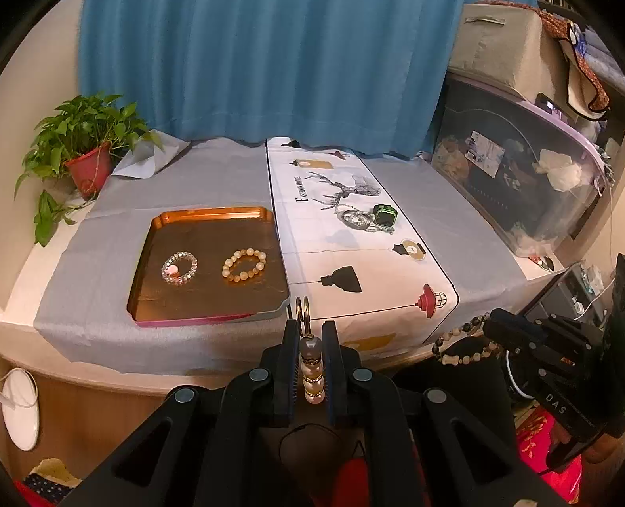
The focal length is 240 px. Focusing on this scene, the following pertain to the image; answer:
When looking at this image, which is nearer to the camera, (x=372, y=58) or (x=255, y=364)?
(x=255, y=364)

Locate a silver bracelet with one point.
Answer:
[354,218]

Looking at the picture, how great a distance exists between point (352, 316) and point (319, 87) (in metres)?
0.65

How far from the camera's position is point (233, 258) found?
0.38 meters

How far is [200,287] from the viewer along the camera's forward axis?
339 millimetres

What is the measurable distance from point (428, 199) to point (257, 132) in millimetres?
573

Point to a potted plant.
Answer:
[86,146]

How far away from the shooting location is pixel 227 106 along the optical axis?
25.92 inches

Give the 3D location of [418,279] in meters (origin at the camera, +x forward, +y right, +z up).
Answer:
(0.418, 0.194, -0.047)

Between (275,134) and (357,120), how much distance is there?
280mm

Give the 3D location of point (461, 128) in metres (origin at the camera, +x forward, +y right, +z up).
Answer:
(0.680, 0.539, 0.462)

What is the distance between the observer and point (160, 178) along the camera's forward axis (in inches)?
21.72

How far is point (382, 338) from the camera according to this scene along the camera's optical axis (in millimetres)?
400

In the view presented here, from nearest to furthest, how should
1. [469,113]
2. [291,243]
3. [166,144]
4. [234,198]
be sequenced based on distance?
[291,243], [234,198], [166,144], [469,113]

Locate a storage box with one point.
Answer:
[522, 174]

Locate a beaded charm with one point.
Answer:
(311,368)

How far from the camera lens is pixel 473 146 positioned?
25.48 inches

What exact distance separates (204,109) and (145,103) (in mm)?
204

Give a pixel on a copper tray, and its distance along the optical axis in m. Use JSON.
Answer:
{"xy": [217, 212], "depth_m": 0.460}

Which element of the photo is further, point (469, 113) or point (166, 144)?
point (469, 113)

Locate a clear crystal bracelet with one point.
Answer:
[179, 267]

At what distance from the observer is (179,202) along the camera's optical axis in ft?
1.59

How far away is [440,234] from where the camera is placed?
1.773ft
